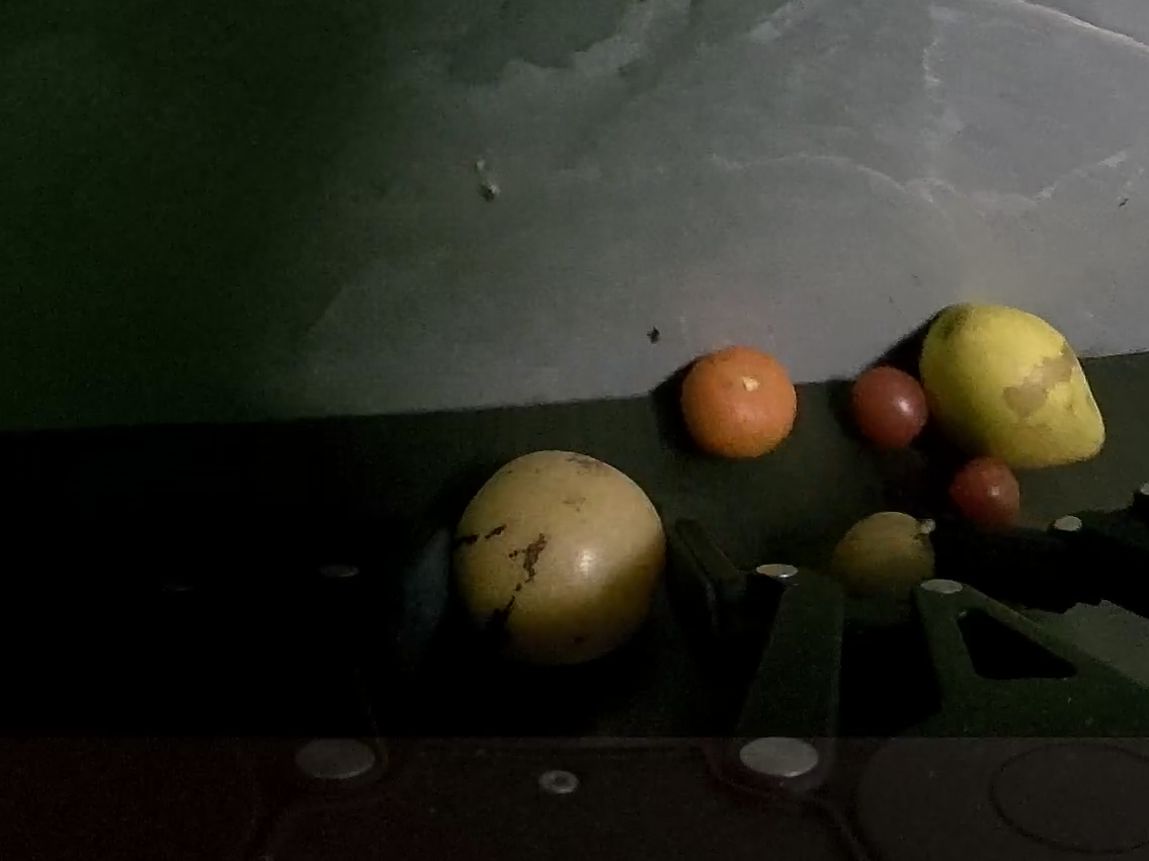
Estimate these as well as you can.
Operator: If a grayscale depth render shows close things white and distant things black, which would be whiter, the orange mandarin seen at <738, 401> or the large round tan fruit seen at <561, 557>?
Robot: the large round tan fruit
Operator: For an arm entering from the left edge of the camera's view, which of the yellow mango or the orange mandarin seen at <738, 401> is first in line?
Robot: the orange mandarin
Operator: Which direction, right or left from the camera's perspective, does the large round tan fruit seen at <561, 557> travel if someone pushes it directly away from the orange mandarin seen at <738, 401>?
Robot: left
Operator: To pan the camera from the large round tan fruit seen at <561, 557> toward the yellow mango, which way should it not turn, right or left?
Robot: left
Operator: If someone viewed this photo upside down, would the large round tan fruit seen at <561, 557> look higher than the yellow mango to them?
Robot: yes
